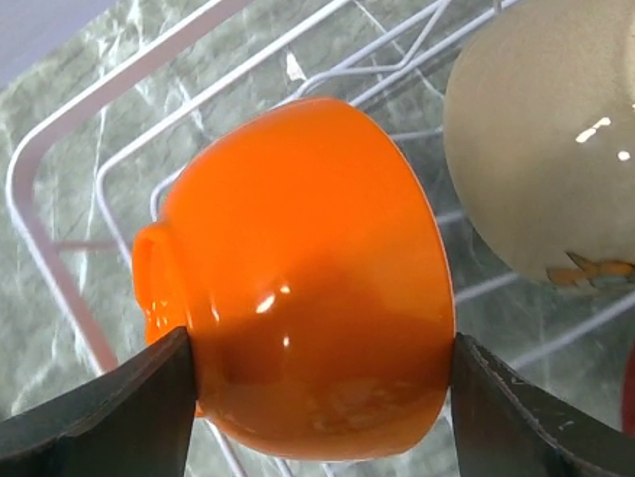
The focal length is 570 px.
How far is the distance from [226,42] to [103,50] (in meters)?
0.073

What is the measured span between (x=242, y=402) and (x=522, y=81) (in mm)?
121

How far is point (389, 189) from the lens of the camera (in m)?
0.140

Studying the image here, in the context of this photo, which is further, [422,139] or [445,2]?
[422,139]

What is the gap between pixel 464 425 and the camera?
12.4cm

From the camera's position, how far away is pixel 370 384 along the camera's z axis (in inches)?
5.33

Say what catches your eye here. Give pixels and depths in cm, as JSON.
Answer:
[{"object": "orange bowl", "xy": [303, 281], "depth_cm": 13.2}]

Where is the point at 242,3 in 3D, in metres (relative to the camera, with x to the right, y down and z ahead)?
(-0.023, -0.074, 0.185)

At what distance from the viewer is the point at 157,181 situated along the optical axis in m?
0.312

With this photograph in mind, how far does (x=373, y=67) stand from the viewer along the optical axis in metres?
0.287

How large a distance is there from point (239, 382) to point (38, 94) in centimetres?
26.8

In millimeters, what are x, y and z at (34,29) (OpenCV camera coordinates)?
(-154, -113, 324)

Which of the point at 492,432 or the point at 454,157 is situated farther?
the point at 454,157

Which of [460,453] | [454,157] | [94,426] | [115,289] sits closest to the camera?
[94,426]

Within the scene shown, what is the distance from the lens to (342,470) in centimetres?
27.5

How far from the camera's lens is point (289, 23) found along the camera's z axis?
300 mm

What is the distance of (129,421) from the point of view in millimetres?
97

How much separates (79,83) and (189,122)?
0.072m
